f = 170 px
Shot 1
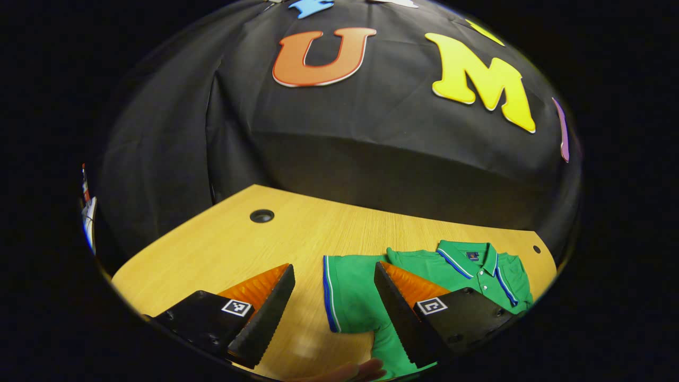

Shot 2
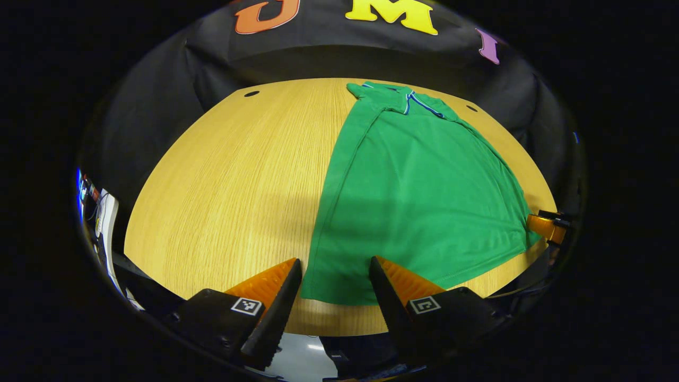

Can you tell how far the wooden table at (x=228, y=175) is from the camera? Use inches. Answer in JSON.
{"value_in": 8.2}
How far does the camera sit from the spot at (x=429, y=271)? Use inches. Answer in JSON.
{"value_in": 5.2}
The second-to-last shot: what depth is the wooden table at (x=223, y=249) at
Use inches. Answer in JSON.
{"value_in": 8.5}
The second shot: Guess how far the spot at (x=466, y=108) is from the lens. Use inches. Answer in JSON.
{"value_in": 15.4}
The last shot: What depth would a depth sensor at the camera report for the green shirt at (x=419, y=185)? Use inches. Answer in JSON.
{"value_in": 7.4}
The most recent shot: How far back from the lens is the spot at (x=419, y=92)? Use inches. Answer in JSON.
{"value_in": 16.8}
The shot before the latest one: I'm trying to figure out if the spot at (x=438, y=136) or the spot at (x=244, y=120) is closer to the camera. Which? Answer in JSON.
{"value": "spot at (x=438, y=136)"}
